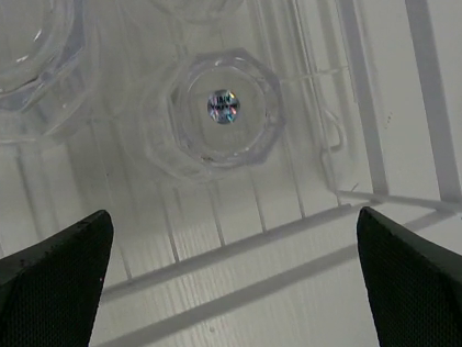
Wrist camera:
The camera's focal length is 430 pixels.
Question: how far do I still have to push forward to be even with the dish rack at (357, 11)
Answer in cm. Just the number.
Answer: 20.9

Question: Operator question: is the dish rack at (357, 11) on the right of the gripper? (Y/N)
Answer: Y

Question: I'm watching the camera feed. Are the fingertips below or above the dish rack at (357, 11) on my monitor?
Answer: below

